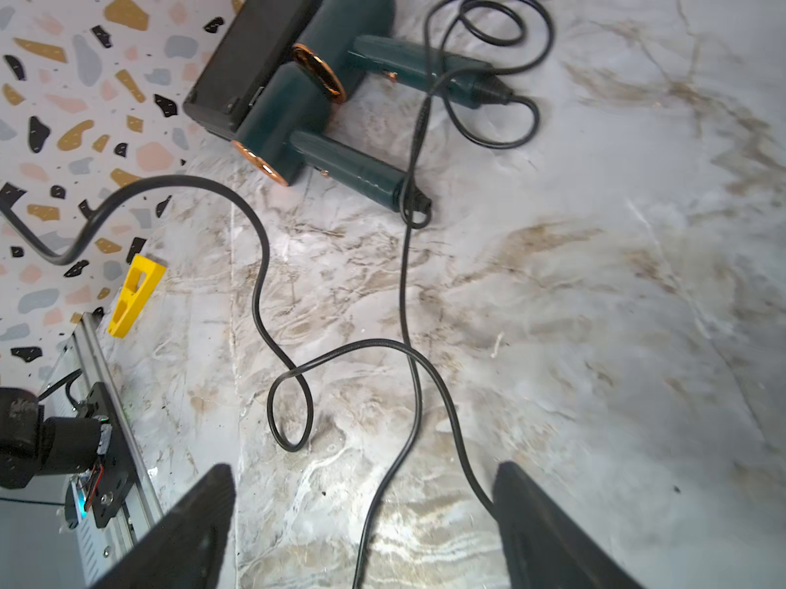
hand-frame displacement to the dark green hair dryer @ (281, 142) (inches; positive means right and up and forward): (-3.7, +2.5, +13.0)
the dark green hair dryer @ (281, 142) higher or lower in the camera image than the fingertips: higher
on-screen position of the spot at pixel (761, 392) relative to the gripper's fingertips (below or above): above
